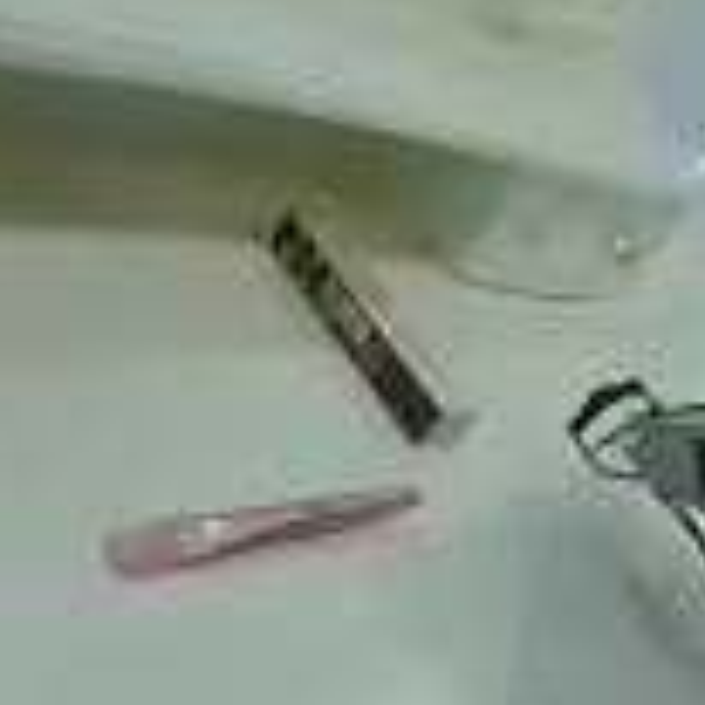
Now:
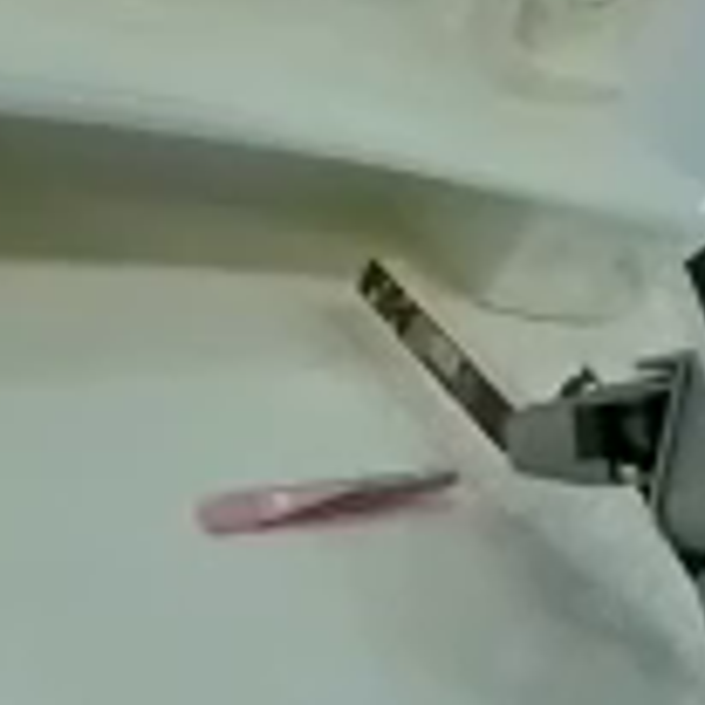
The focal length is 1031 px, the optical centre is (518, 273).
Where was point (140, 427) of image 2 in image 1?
[40, 434]
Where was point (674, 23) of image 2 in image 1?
out of view
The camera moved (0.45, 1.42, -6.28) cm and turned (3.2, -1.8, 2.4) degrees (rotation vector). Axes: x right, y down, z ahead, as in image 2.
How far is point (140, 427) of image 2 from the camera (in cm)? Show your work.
Match in image 1: (40, 434)
Lens distortion: too large to triangulate
Estimated depth ~ 34.7 cm
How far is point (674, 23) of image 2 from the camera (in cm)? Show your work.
Match in image 1: out of view, so can't triangulate
Estimated depth ~ 72.8 cm
